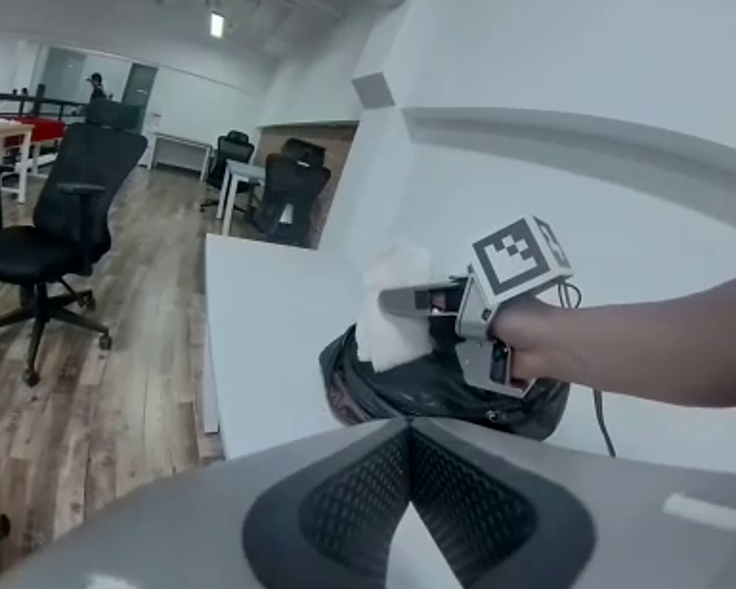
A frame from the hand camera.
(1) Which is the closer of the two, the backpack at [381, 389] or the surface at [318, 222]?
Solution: the backpack at [381, 389]
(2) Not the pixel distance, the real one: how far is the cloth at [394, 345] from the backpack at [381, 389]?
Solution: 5.7 cm
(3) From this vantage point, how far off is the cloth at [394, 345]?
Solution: 33.1 cm
